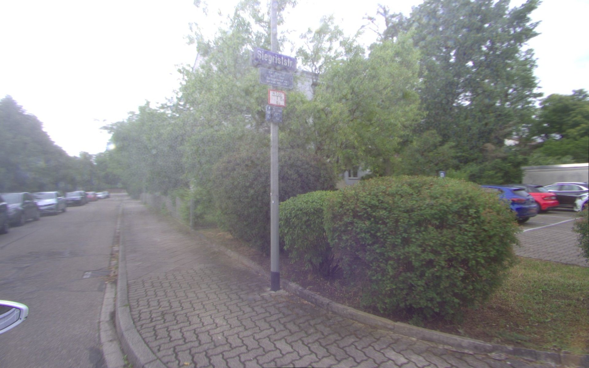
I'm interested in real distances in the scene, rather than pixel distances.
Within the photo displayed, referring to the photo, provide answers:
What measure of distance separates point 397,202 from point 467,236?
2.10ft

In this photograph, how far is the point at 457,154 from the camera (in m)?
21.1

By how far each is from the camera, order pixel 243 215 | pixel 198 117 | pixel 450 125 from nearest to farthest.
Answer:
pixel 243 215 → pixel 198 117 → pixel 450 125

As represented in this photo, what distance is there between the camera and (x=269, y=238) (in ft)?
19.3

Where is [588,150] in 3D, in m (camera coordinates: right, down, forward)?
(31.74, -4.11, 32.59)

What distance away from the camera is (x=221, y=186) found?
18.6 feet

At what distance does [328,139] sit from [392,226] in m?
4.81

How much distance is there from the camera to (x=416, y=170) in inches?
623

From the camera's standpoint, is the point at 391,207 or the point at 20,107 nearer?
the point at 391,207

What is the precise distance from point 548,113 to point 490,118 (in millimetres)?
37078

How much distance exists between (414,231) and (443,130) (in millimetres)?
26121

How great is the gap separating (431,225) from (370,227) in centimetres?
62

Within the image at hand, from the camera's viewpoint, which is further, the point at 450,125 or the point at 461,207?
the point at 450,125

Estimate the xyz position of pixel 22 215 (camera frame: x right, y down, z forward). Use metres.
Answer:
(-11.99, 1.11, 13.28)

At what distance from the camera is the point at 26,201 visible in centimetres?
1389

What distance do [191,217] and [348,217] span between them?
769cm

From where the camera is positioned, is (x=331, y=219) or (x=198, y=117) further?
(x=198, y=117)

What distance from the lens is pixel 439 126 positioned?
2690 centimetres

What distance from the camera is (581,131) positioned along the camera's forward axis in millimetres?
37210

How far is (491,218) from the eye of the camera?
2592mm

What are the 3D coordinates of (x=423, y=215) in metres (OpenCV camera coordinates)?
(1.14, 0.22, 2.68)

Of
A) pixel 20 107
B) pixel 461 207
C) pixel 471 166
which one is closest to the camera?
pixel 461 207

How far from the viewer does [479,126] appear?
20.1 metres
